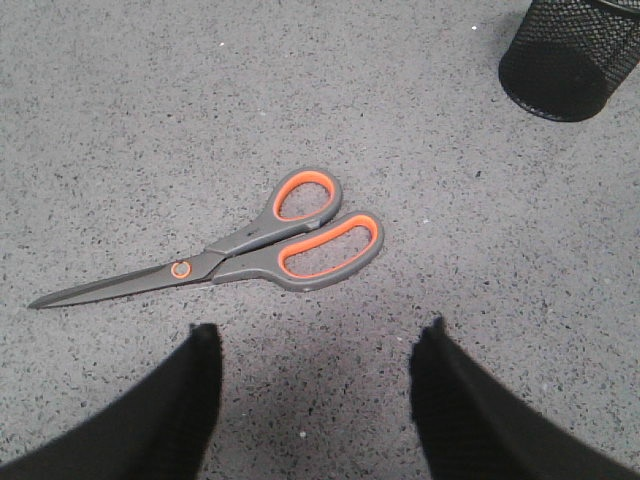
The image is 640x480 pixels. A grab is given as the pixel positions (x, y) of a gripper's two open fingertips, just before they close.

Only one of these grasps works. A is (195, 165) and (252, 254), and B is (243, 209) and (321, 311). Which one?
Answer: B

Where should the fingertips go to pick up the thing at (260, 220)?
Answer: [[264, 180], [311, 304]]

